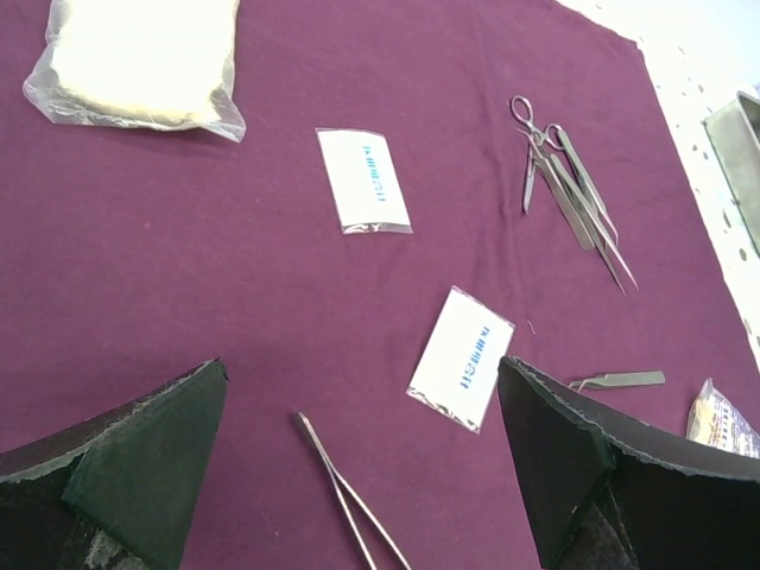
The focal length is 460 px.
Q1. Is the fingertip distance to the cloth located at 159,254 shorter than 0.25m? Write 1 for yes and 0 for no.
A1. 1

